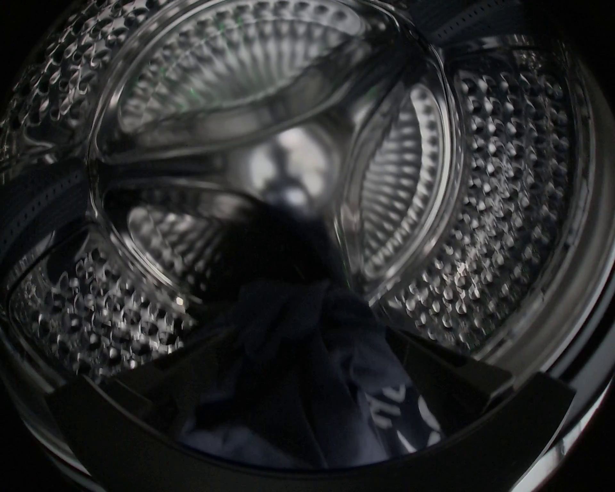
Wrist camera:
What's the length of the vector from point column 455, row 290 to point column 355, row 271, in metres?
0.153 metres
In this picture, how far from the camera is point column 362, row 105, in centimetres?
11.3 centimetres
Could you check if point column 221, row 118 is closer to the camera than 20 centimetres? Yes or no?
yes
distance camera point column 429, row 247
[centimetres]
23.8 centimetres
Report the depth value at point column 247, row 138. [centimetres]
11.8 centimetres
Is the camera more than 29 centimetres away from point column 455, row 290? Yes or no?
no
